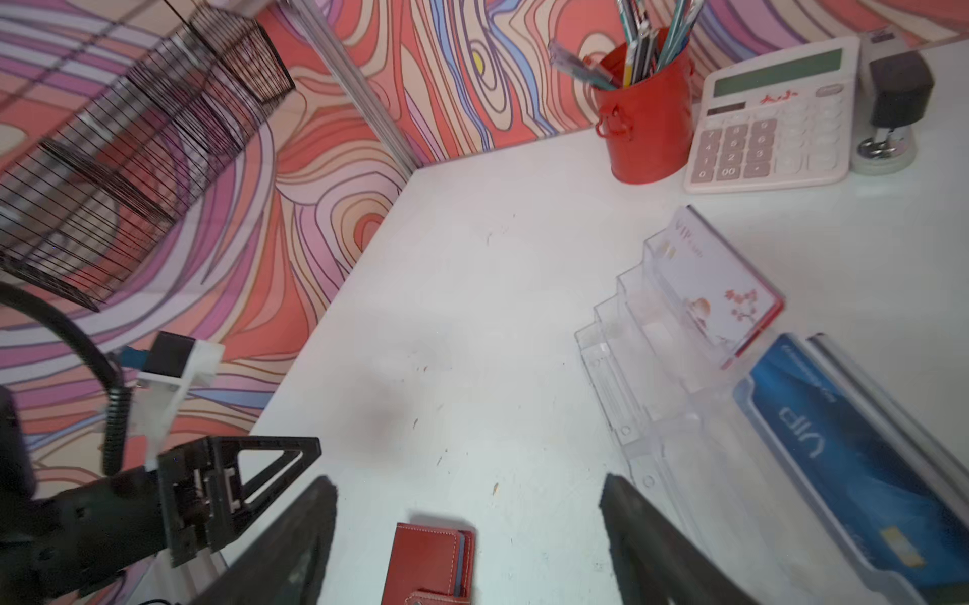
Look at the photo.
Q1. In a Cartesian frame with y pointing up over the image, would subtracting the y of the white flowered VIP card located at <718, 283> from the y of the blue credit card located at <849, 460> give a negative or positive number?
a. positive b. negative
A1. b

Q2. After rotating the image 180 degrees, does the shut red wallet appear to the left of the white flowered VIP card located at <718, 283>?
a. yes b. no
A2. b

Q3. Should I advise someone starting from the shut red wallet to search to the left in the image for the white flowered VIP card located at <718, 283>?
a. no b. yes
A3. a

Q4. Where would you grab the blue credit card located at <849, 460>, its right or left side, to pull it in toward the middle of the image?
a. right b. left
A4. b

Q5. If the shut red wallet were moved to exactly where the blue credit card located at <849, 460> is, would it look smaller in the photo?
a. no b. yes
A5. a

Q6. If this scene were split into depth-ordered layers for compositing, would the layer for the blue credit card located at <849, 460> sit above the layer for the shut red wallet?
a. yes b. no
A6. a

